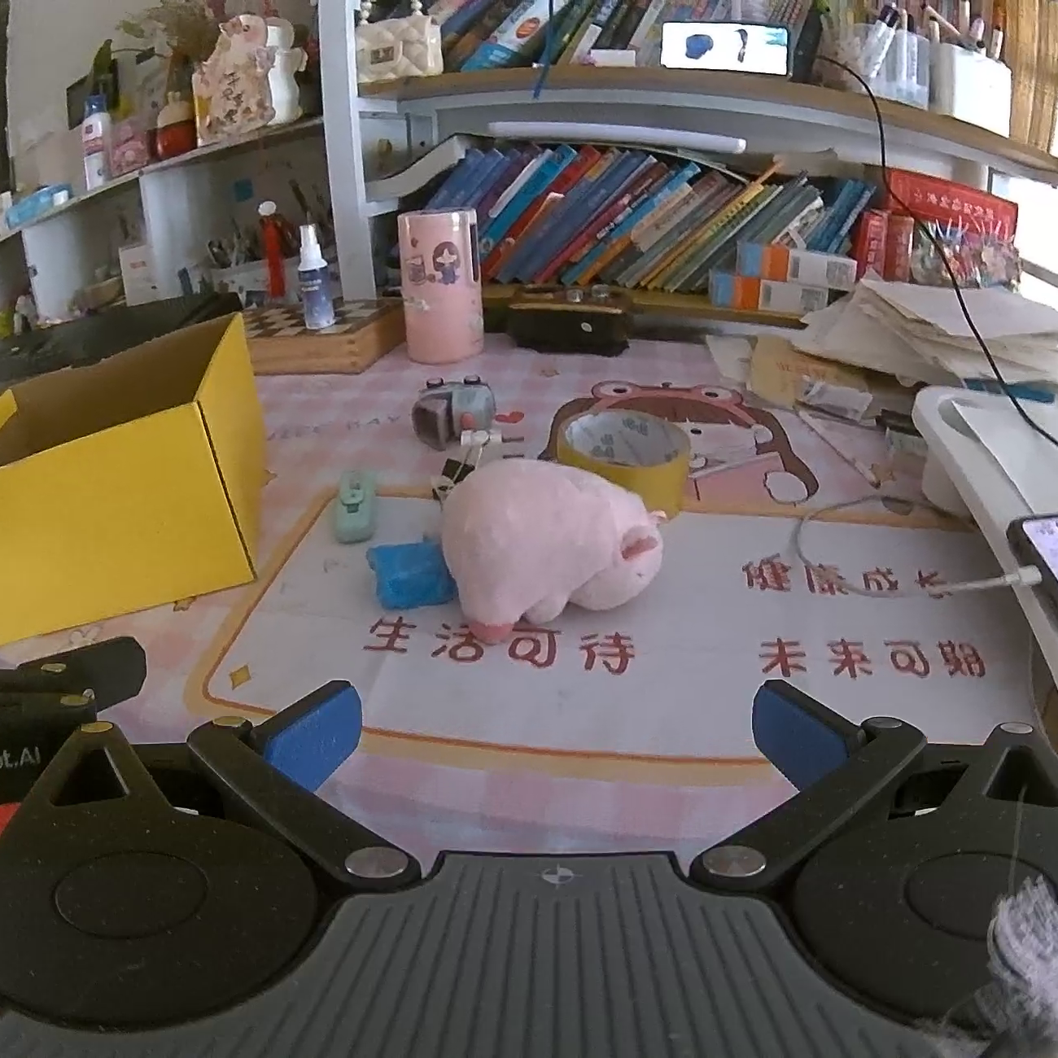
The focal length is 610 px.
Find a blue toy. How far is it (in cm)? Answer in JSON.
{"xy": [405, 574], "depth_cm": 30.1}
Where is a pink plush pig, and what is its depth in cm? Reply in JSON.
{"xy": [553, 536], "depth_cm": 26.8}
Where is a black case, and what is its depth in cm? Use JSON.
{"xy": [568, 326], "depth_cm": 60.9}
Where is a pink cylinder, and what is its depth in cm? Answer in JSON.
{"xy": [443, 286], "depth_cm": 56.0}
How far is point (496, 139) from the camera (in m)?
0.662
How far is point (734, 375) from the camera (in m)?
0.567
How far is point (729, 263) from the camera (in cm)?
67.8
